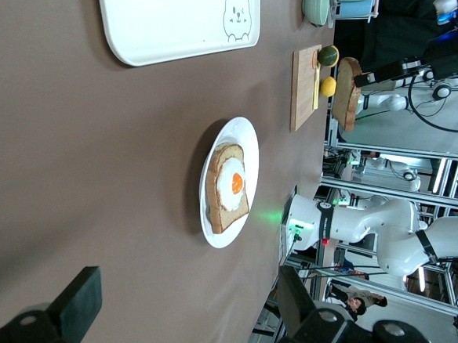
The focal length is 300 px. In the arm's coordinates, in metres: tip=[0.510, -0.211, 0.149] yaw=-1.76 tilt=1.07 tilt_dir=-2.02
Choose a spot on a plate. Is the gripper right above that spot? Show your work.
Plate: at (239, 131)
Spot straight below the gripper: (24, 210)
Gap right in the picture: about 0.357 m
Gap up in the picture: about -0.009 m (as if seen from straight overhead; perspective puts the point's pixel above the landing spot)
Picture right, in the arm's axes = (cos(yaw), sin(yaw)) = (cos(-1.76), sin(-1.76)) = (-0.188, -0.982)
Picture up, in the arm's axes = (-sin(yaw), cos(yaw)) = (0.982, -0.188)
Move = gap right * picture right + gap up * picture up = 0.357 * (-0.188, -0.982) + (-0.009) * (0.982, -0.188) = (-0.076, -0.349) m
New position = tip + move = (0.510, -0.211) + (-0.076, -0.349) = (0.434, -0.560) m
Distance to move = sqrt((-0.076)^2 + (-0.349)^2) = 0.357 m
Lined up (within 0.02 m)? 0.357 >= 0.02, so no
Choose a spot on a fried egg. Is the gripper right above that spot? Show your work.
Fried egg: at (230, 178)
Spot straight below the gripper: (24, 210)
Gap right in the picture: about 0.309 m
Gap up in the picture: about -0.079 m (as if seen from straight overhead; perspective puts the point's pixel above the landing spot)
Picture right, in the arm's axes = (cos(yaw), sin(yaw)) = (cos(-1.76), sin(-1.76)) = (-0.188, -0.982)
Picture up, in the arm's axes = (-sin(yaw), cos(yaw)) = (0.982, -0.188)
Move = gap right * picture right + gap up * picture up = 0.309 * (-0.188, -0.982) + (-0.079) * (0.982, -0.188) = (-0.136, -0.289) m
New position = tip + move = (0.510, -0.211) + (-0.136, -0.289) = (0.374, -0.500) m
Distance to move = sqrt((-0.136)^2 + (-0.289)^2) = 0.319 m
Lined up (within 0.02 m)? 0.319 >= 0.02, so no
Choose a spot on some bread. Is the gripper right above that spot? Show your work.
Bread: at (221, 218)
Spot straight below the gripper: (24, 210)
Gap right in the picture: about 0.270 m
Gap up in the picture: about -0.132 m
Picture right, in the arm's axes = (cos(yaw), sin(yaw)) = (cos(-1.76), sin(-1.76)) = (-0.188, -0.982)
Picture up, in the arm's axes = (-sin(yaw), cos(yaw)) = (0.982, -0.188)
Move = gap right * picture right + gap up * picture up = 0.270 * (-0.188, -0.982) + (-0.132) * (0.982, -0.188) = (-0.180, -0.240) m
New position = tip + move = (0.510, -0.211) + (-0.180, -0.240) = (0.330, -0.451) m
Distance to move = sqrt((-0.180)^2 + (-0.240)^2) = 0.300 m
Lined up (within 0.02 m)? 0.300 >= 0.02, so no
